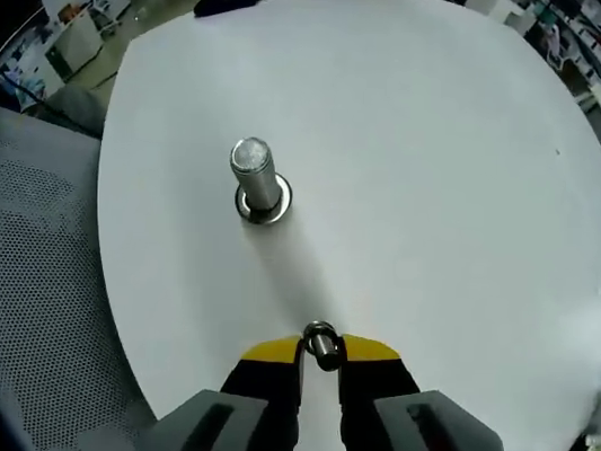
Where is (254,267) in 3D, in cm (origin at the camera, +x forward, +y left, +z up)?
(15.3, 3.0, -2.8)

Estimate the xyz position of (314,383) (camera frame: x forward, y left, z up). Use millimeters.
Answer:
(133, -8, -105)

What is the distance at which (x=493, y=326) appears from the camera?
13.9 centimetres

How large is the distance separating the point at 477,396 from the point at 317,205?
0.22 metres

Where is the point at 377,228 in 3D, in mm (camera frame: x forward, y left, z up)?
(160, -53, -2)

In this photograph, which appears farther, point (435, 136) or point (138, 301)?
point (435, 136)

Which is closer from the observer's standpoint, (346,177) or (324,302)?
(324,302)

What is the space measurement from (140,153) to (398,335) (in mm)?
261

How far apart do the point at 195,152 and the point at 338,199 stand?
121 mm

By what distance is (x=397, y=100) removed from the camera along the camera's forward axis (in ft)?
0.64

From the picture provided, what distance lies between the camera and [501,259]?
0.15m

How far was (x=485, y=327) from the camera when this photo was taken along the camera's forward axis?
0.455 ft

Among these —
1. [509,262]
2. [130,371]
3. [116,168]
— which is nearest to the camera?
[130,371]

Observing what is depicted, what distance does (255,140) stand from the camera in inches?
3.97

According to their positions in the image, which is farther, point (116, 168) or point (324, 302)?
point (116, 168)

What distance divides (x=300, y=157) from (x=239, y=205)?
0.06m

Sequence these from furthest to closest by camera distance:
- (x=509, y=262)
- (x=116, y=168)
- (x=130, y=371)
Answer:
(x=116, y=168) > (x=509, y=262) > (x=130, y=371)

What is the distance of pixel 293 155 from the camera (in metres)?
0.17

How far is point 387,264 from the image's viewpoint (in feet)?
0.50

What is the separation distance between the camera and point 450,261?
15.4 cm

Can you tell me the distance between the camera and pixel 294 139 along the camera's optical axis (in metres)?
0.18

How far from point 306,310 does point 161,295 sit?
10.4cm

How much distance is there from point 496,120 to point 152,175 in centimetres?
37.9
